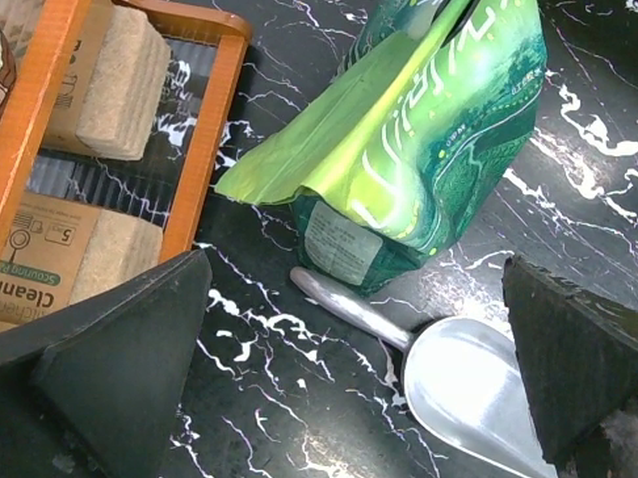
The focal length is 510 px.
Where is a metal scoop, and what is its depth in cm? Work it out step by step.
Location: (464, 388)
Opposite edges: (411, 412), (456, 317)
Apparent span = sqrt((456 - 411)^2 + (412 - 317)^2) = 105 px
True span: about 6.8 cm
Distance from the camera = focal length * true span / apparent span = 510 * 6.8 / 105 = 33.0 cm
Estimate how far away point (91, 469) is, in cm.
8.7
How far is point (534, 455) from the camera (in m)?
0.347
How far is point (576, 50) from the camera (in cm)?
42.7
